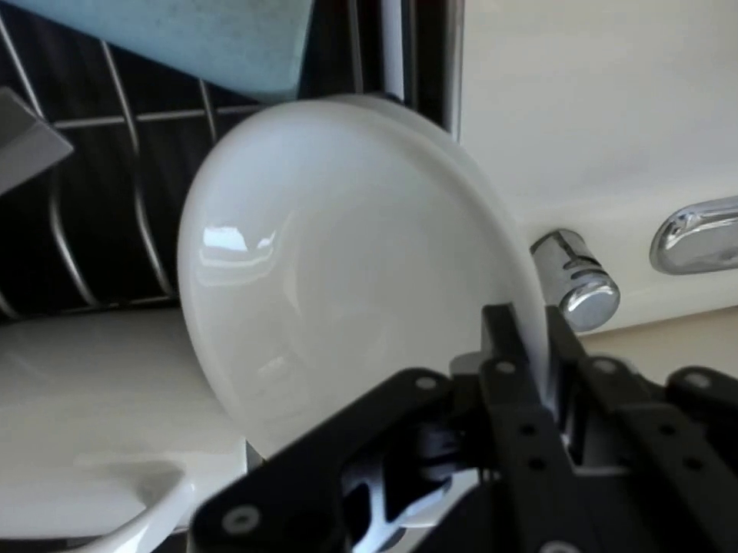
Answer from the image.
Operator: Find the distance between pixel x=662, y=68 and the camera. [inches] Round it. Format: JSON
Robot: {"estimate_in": 13}
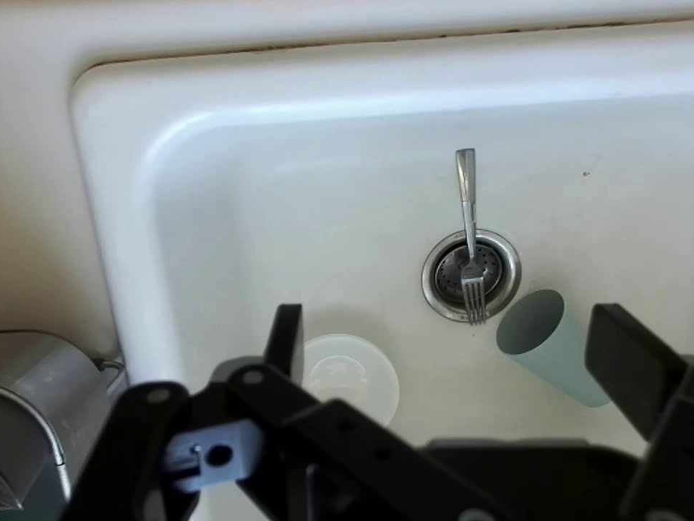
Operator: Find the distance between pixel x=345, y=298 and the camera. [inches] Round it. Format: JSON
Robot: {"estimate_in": 23}
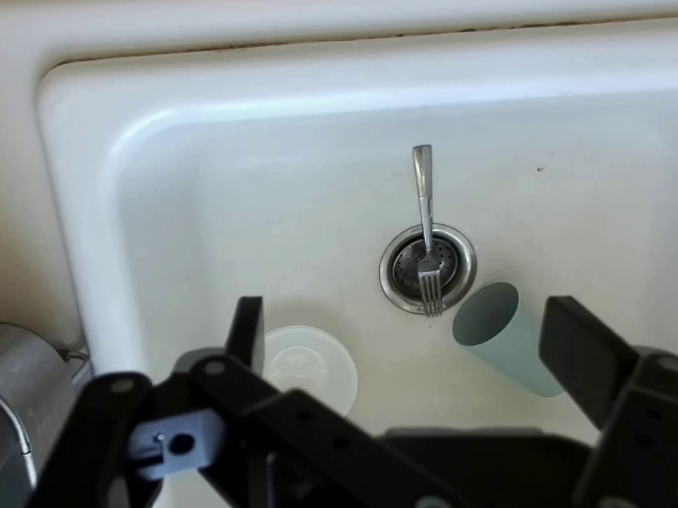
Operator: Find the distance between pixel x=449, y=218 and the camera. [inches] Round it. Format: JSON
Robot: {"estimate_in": 23}
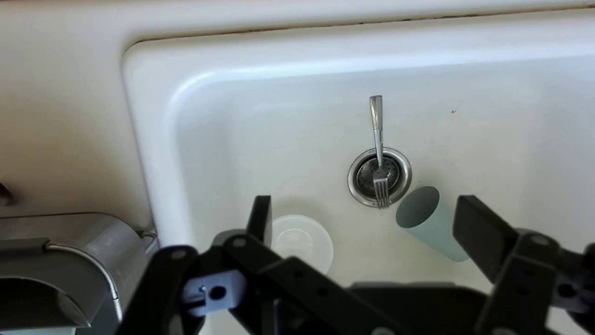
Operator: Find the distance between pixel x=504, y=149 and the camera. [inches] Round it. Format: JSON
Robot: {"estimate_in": 22}
